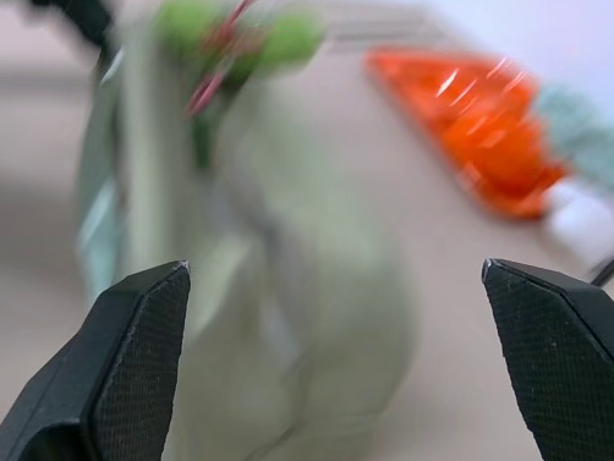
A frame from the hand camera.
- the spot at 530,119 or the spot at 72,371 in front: spot at 72,371
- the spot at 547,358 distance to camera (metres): 0.080
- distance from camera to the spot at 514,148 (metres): 0.470
